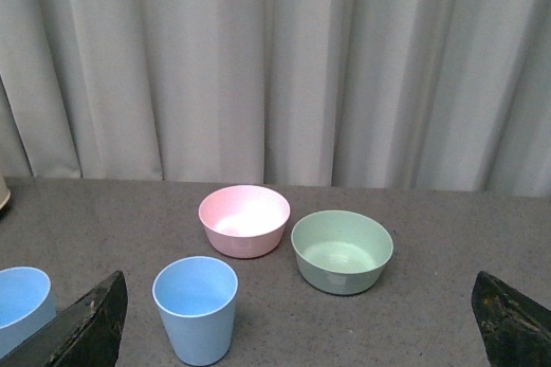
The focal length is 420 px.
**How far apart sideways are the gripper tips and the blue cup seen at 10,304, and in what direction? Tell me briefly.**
It's 24.2 centimeters to the left.

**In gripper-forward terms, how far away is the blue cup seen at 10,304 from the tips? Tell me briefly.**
21.1 centimeters more.

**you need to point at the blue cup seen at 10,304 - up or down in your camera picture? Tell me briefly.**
In the picture, down.

